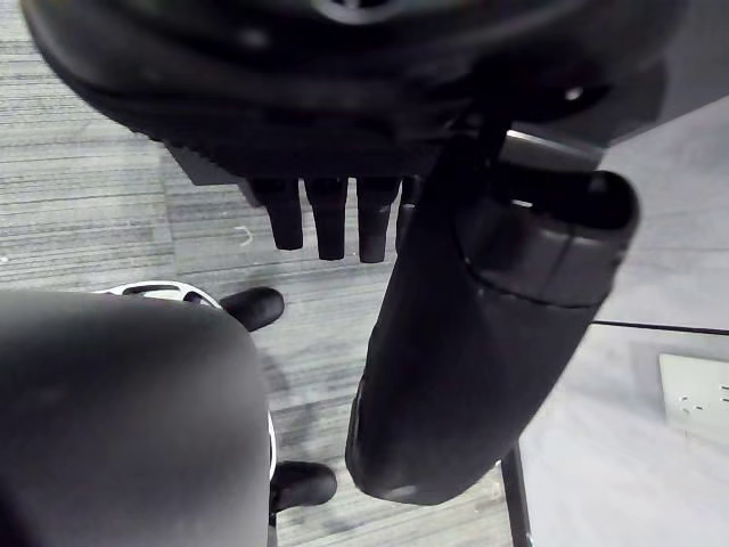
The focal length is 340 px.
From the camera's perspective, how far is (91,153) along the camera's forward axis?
20.30 inches

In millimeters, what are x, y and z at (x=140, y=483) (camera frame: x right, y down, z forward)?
(-49, 40, 71)

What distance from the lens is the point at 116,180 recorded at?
523 millimetres

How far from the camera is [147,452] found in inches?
2.89

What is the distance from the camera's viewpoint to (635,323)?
16.70 inches

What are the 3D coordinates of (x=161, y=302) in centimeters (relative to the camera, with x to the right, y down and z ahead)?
(-6.4, 0.4, 10.1)

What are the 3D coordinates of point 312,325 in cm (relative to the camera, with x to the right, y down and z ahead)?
(-11.8, 6.3, 59.5)

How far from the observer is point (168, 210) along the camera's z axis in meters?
0.539

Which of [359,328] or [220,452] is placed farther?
[359,328]

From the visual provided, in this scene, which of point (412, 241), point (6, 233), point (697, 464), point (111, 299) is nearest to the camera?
point (412, 241)

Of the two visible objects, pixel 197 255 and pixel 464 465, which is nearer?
pixel 464 465

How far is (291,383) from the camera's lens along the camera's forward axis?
0.586m

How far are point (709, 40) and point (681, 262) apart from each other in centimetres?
28.3

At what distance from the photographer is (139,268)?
527 millimetres

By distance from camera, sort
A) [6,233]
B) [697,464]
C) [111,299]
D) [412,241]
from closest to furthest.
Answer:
[412,241] → [111,299] → [697,464] → [6,233]

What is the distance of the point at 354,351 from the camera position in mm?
615

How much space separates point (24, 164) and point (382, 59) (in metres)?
0.702

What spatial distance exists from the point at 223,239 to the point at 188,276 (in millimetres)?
78

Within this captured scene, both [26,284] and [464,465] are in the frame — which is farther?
[26,284]

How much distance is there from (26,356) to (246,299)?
1.581 ft

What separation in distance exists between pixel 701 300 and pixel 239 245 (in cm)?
60.2

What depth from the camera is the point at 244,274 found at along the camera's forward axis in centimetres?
56.6

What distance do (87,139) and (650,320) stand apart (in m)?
0.807
